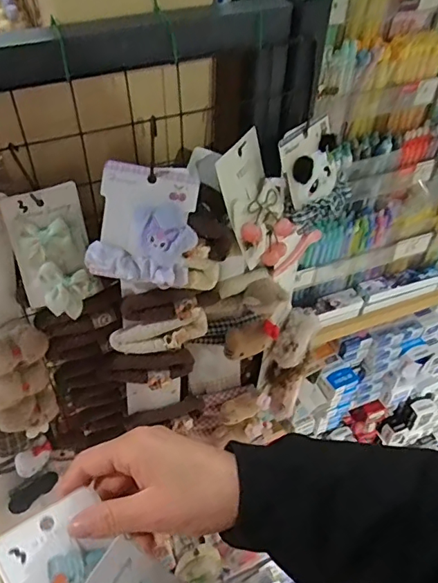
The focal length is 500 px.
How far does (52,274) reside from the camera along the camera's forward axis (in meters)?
0.435

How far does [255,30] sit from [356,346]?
0.550 m

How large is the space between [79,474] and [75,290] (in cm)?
18.6

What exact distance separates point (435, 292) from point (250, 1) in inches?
24.18

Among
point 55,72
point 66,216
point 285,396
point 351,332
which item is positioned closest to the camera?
point 55,72

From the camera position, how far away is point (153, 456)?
296 millimetres

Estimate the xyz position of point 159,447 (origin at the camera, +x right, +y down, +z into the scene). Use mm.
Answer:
(-36, 95, 300)

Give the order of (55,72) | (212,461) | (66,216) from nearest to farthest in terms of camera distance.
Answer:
(212,461), (55,72), (66,216)

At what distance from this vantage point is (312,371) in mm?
832

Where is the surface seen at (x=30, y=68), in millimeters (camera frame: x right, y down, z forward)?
(-134, -157, 362)

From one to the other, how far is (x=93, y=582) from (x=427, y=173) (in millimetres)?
719

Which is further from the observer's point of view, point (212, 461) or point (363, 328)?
point (363, 328)

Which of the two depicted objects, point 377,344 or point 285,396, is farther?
point 377,344

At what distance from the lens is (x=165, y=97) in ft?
1.497

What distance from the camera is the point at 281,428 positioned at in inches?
36.29

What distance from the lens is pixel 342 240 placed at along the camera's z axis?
28.32 inches

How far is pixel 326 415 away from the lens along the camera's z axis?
2.833 ft

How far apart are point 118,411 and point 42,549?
28.9 centimetres

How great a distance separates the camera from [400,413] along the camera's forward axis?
3.598 ft

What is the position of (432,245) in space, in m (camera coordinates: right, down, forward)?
(0.345, -0.073, 0.833)

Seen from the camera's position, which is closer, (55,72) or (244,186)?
(55,72)

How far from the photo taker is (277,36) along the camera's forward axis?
1.420 feet

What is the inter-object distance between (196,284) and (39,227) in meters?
0.153
